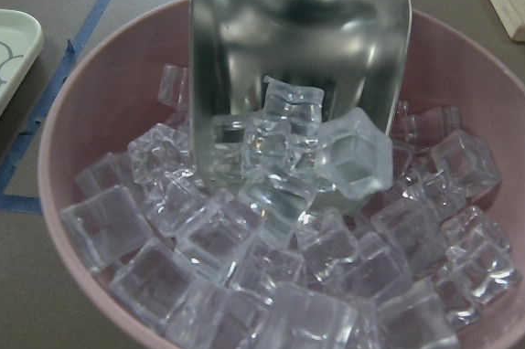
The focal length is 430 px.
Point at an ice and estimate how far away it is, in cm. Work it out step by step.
Pixel: (108, 228)
Edges: (76, 243), (138, 207)
Span in pixels = sqrt((138 - 76)^2 + (243 - 207)^2) = 72 px
Actual span ≈ 2.6 cm
Distance from the camera = focal length * actual span / span in pixels = 430 * 2.6 / 72 = 15.5 cm
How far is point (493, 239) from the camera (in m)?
0.18
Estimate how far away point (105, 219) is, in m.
0.15
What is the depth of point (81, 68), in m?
0.17
